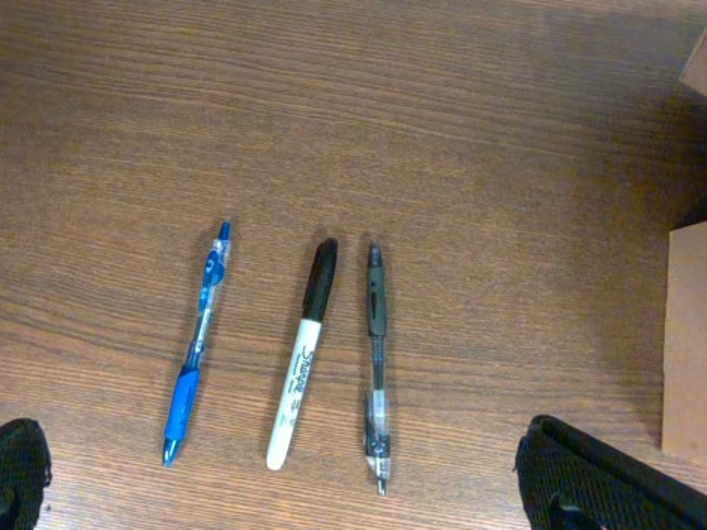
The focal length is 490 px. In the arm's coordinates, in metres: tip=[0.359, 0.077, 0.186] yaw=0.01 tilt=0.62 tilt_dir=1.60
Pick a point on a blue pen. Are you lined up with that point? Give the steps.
Blue pen: pixel (185, 392)
Going straight down, the gripper lands at: (293, 385)
Gap right in the picture ≈ -0.061 m
Gap up in the picture ≈ -0.004 m
Picture right, in the arm's axes = (cos(yaw), sin(yaw)) = (cos(0.01), sin(0.01)) = (1.000, 0.010)
Picture up, in the arm's axes = (-sin(yaw), cos(yaw)) = (-0.010, 1.000)
Move = gap right · picture right + gap up · picture up = -0.061 · (1.000, 0.010) + (-0.004) · (-0.010, 1.000) = (-0.061, -0.005) m
Target = tip + move = (0.359, 0.077) + (-0.061, -0.005) = (0.298, 0.072) m
Distance to move = √((-0.061)² + (-0.005)²) = 0.061 m
Lined up (within 0.02 m)? 0.061 ≥ 0.02, so no
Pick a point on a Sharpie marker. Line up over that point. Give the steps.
Sharpie marker: pixel (324, 261)
Going straight down, the gripper lands at: (293, 385)
Gap right in the picture ≈ 0.018 m
Gap up in the picture ≈ 0.071 m
Picture right, in the arm's axes = (cos(yaw), sin(yaw)) = (cos(0.01), sin(0.01)) = (1.000, 0.010)
Picture up, in the arm's axes = (-sin(yaw), cos(yaw)) = (-0.010, 1.000)
Move = gap right · picture right + gap up · picture up = 0.018 · (1.000, 0.010) + 0.071 · (-0.010, 1.000) = (0.017, 0.071) m
Target = tip + move = (0.359, 0.077) + (0.017, 0.071) = (0.376, 0.148) m
Distance to move = √(0.017² + 0.071²) = 0.073 m
Lined up before the move (within 0.02 m)? 0.073 ≥ 0.02, so no
